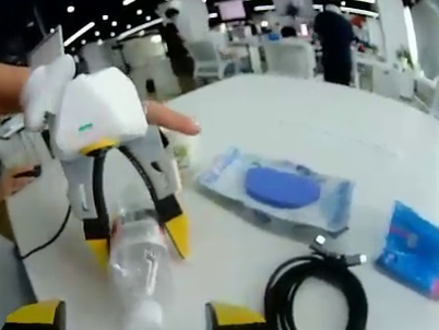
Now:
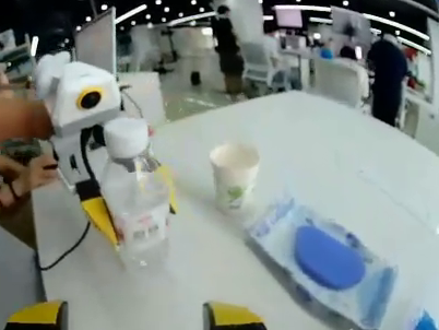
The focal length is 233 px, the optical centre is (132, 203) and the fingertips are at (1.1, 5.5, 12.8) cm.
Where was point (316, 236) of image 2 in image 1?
[265, 173]
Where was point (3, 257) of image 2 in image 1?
out of view
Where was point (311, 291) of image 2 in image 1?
[268, 211]
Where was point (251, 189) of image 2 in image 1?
[195, 149]
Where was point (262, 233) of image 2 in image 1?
[211, 180]
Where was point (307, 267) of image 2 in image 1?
[260, 196]
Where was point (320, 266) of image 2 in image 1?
[273, 193]
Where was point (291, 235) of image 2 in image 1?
[240, 176]
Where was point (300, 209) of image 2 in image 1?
[246, 156]
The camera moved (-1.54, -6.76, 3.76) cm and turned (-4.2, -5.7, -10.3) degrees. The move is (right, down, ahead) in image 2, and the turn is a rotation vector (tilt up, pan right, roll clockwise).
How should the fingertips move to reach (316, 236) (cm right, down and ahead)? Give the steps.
Same point in image 1: (265, 173)
Lens distortion: too large to triangulate
Depth ≈ 22.4 cm
Right of the camera ≈ 23.1 cm
Down from the camera ≈ 4.2 cm
Offset = (right, down, depth) − fingertips = (23.1, 4.2, 22.4) − (1.1, 5.5, 12.8) = (22.0, -1.3, 9.6) cm
Would closing now pinch that exact spot? no
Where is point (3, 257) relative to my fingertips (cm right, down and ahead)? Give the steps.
Same point in image 1: out of view, so can't triangulate
Depth ≈ 26.8 cm
Right of the camera ≈ -17.1 cm
Down from the camera ≈ 7.2 cm
Offset = (right, down, depth) − fingertips = (-17.1, 7.2, 26.8) − (1.1, 5.5, 12.8) = (-18.2, 1.7, 14.0) cm
Would closing now pinch that exact spot? no
